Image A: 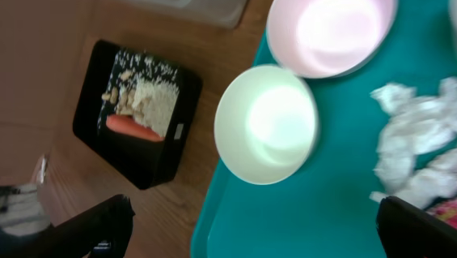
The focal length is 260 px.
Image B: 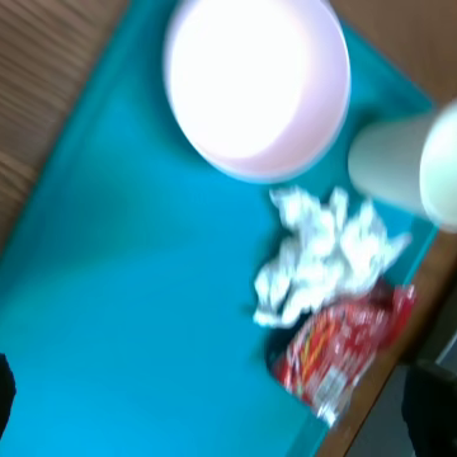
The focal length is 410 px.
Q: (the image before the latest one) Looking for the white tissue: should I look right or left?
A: right
